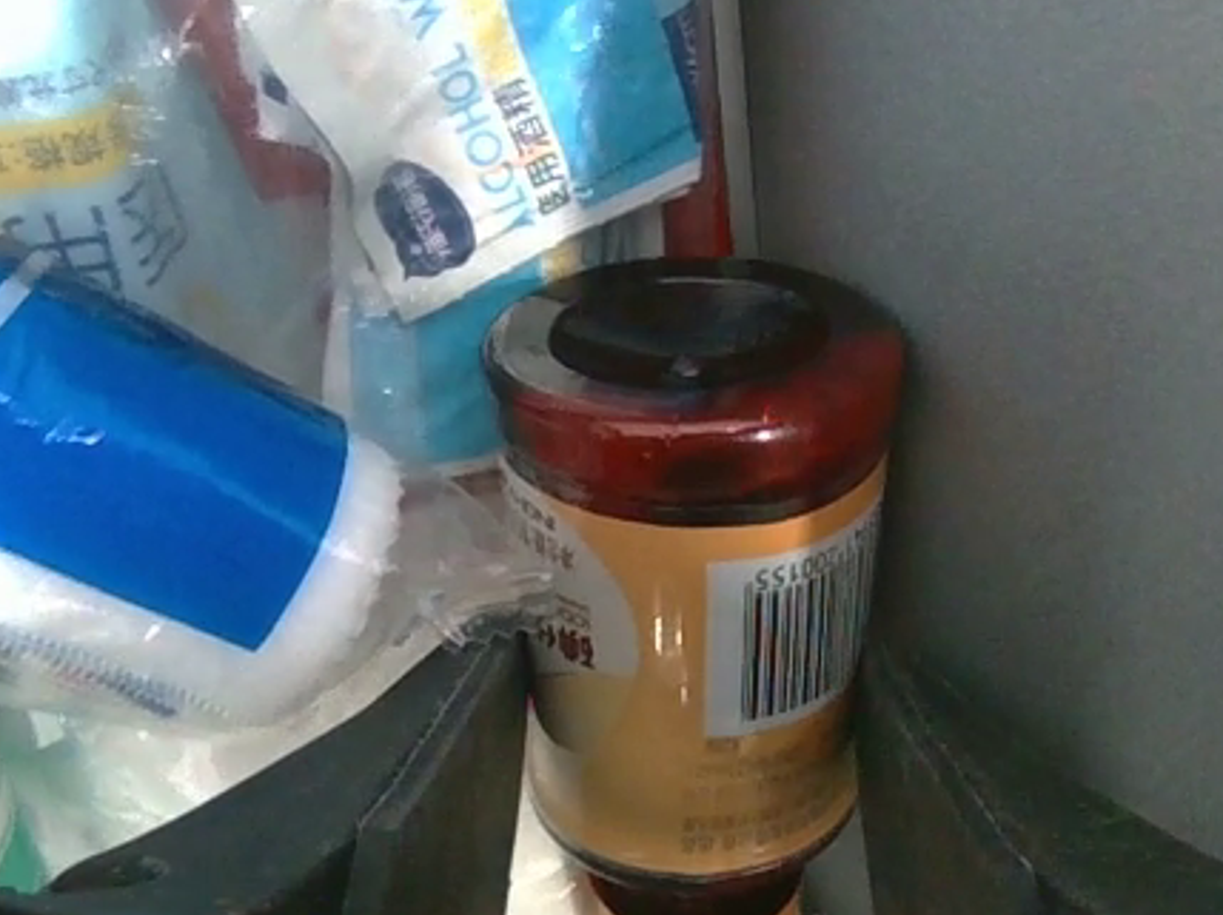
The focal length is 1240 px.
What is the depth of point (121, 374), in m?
0.104
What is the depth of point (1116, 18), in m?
0.091
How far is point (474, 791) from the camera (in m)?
0.114
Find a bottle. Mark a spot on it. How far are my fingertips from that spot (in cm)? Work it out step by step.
Where the fingertips would meet: pixel (688, 651), depth ≈ 14.9 cm
Bottle: pixel (694, 377), depth ≈ 11.7 cm
Forward = object depth - fingertip depth = 11.7 - 14.9 = -3.2 cm
Right of the fingertips ≈ 0.1 cm
Down from the fingertips ≈ -3.0 cm
Straight-line distance = √(forward² + right² + down²) = √((-3.2)² + 0.1² + (-3.0)²) = 4.4 cm
